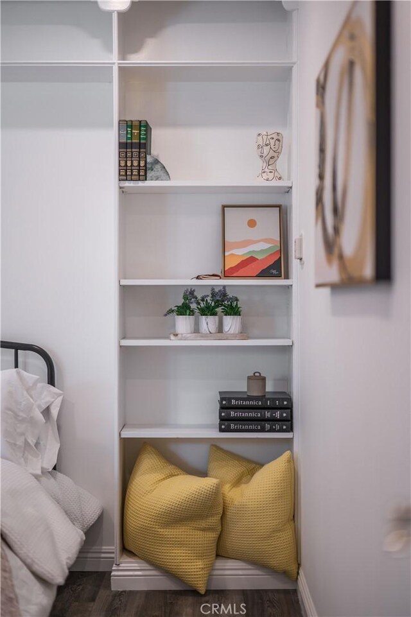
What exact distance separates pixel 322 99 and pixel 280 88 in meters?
0.97

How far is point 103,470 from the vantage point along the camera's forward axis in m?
2.61

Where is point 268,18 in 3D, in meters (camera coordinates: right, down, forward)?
(0.28, -1.30, 2.53)

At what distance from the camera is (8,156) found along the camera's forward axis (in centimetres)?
262

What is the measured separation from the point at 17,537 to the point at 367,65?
1607mm

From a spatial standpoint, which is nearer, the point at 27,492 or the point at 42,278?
the point at 27,492

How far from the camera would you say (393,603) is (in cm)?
113

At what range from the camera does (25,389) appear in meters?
2.40

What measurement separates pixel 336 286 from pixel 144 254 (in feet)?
4.34

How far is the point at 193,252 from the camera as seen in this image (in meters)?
2.61

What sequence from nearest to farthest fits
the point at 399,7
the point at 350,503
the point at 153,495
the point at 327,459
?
the point at 399,7 < the point at 350,503 < the point at 327,459 < the point at 153,495

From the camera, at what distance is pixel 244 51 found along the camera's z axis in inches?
99.8

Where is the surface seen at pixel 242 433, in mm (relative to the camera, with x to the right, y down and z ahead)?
(156, 528, 2379)

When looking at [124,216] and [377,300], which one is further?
[124,216]

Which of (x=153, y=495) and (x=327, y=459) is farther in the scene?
(x=153, y=495)

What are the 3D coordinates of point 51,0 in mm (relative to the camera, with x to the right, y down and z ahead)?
(-697, -1389, 2549)

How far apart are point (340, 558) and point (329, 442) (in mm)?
327

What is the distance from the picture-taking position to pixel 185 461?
261 centimetres

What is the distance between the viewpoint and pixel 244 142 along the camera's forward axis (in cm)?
260

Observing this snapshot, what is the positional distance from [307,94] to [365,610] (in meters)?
1.71

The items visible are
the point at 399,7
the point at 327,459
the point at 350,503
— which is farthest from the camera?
the point at 327,459

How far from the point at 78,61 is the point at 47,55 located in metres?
0.26

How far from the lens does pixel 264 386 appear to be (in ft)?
7.96
